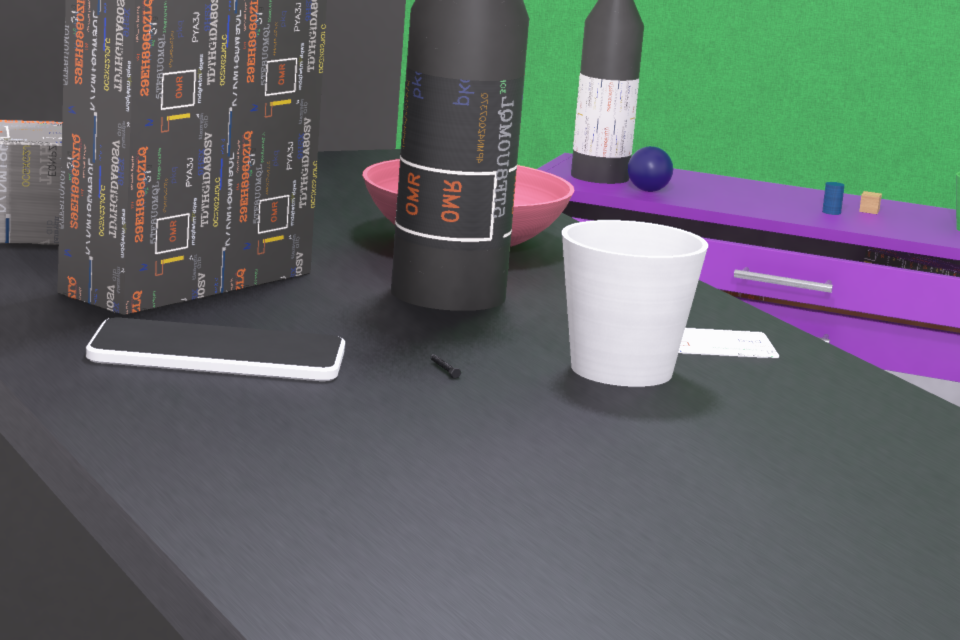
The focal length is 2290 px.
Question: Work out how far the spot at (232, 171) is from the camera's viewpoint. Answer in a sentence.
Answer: The spot at (232, 171) sits about 1.45 m away.

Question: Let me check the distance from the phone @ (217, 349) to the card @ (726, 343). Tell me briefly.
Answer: Just about 0.33 m.

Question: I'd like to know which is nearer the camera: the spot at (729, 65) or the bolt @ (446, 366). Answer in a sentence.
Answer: I'd say the bolt @ (446, 366).

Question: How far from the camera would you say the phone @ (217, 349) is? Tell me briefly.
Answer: Somewhere near 1.33 m.

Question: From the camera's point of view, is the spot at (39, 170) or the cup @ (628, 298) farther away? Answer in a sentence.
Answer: I'd go with the spot at (39, 170).

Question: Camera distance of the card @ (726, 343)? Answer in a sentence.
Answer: The depth is 1.45 m.

